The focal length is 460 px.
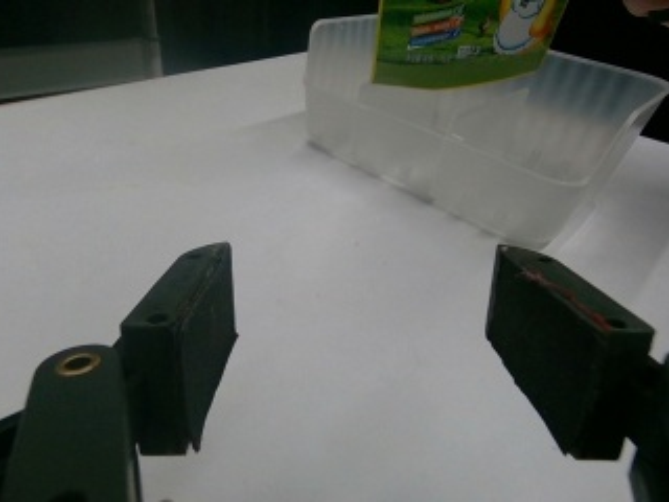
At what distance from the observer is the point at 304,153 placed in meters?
0.37

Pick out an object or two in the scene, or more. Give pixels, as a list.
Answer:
- tub (502, 157)

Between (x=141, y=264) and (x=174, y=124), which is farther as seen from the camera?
(x=174, y=124)

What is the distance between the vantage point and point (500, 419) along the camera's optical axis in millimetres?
192

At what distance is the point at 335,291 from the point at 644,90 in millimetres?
270

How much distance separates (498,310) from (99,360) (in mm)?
78

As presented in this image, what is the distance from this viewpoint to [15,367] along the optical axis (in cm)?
18.1

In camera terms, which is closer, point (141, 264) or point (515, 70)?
point (141, 264)

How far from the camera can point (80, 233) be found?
10.01 inches

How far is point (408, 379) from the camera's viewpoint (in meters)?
0.20

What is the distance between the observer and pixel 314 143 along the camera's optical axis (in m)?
0.39

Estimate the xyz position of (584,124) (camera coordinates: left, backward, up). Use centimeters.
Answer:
(-19.4, -35.8, 9.8)

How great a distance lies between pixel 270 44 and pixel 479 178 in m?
1.64

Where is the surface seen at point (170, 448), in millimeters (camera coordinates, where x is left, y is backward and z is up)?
(27, -73, -32)

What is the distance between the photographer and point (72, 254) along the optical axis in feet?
0.79

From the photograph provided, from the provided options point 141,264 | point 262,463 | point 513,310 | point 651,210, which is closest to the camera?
point 513,310

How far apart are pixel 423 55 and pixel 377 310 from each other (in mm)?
179

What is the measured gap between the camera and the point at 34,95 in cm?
150.2
